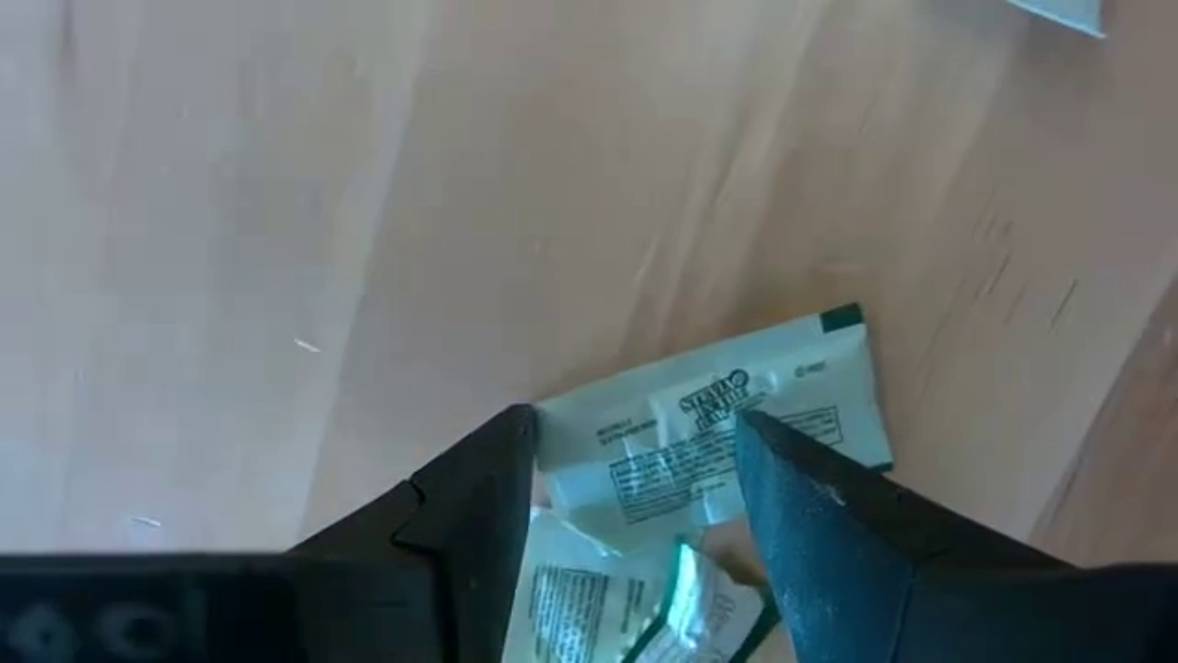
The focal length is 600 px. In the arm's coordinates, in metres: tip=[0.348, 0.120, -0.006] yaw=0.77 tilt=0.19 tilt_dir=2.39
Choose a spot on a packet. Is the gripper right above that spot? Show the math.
Packet: pixel (635, 461)
Where the gripper would land: (648, 441)
Error right in the picture ≈ -0.002 m
Error up in the picture ≈ -0.001 m
Picture right, in the arm's axes = (cos(yaw), sin(yaw)) = (cos(0.77), sin(0.77)) = (0.718, 0.696)
Picture up, in the arm's axes = (-sin(yaw), cos(yaw)) = (-0.696, 0.718)
Move = error right · picture right + error up · picture up = -0.002 · (0.718, 0.696) + (-0.001) · (-0.696, 0.718) = (-0.001, -0.002) m
New position = tip + move = (0.348, 0.120) + (-0.001, -0.002) = (0.347, 0.118) m
Length of the move = √((-0.001)² + (-0.002)²) = 0.002 m
Lined up (within 0.02 m)? 0.002 < 0.02, so yes
